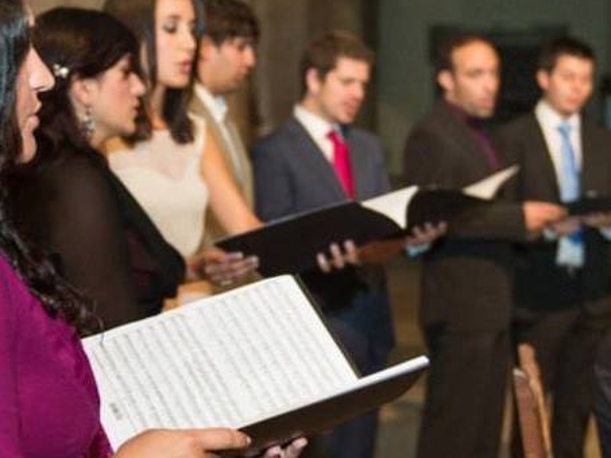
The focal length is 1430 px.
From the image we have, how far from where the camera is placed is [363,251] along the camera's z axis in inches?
158

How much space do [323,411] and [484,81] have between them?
3283mm

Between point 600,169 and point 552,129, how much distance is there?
0.21 metres

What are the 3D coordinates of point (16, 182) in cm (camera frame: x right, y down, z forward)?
(-50, -8, 248)

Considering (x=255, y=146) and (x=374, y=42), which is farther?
(x=374, y=42)

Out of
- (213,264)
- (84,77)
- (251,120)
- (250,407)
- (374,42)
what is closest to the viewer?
(250,407)

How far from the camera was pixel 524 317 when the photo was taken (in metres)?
4.77

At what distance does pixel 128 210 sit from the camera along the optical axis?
2803mm

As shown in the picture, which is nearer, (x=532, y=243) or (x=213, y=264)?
(x=213, y=264)

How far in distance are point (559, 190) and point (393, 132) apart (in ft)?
35.0

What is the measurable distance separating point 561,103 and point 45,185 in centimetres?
271

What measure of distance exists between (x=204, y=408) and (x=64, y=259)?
87cm

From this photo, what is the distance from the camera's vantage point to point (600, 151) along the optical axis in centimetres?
494

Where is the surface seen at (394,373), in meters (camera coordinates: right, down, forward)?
(0.10, 0.17, 1.66)

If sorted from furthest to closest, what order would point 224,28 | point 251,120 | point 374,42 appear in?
point 374,42
point 251,120
point 224,28

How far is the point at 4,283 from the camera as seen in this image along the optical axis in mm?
1320

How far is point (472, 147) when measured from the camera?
4.78m

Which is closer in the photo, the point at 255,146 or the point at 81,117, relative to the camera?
the point at 81,117

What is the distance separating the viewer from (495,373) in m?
4.60

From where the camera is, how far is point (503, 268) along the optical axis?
4606mm

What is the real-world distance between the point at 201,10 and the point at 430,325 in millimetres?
1558

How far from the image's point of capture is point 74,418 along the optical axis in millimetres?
1442

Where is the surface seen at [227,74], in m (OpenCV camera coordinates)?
(-0.23, -0.45, 4.17)
